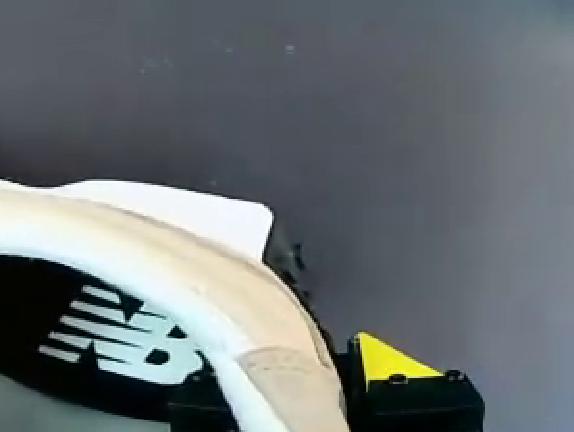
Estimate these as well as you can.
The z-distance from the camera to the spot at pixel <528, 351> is 225mm.
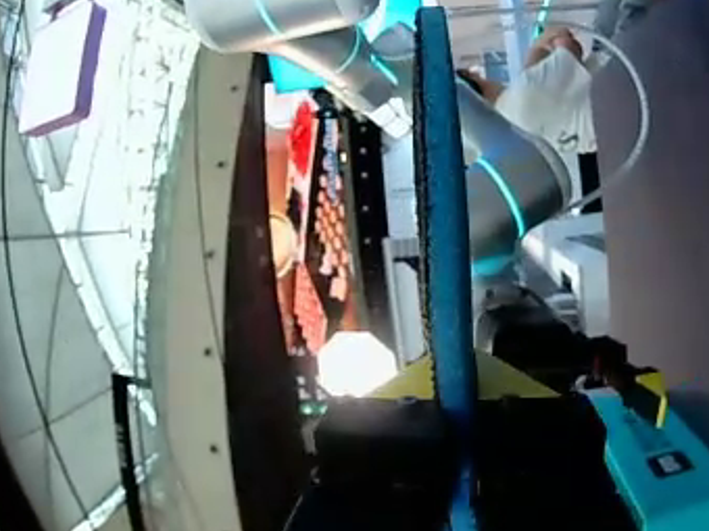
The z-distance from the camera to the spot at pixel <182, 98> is 5458mm.
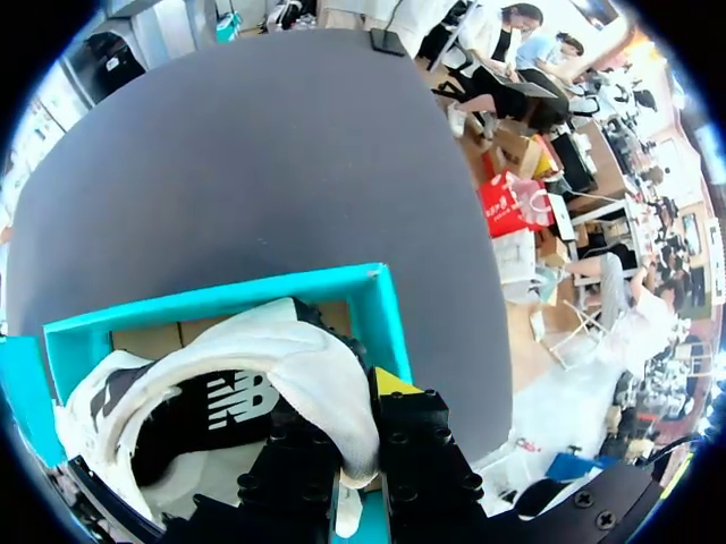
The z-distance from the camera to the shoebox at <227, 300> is 124mm.
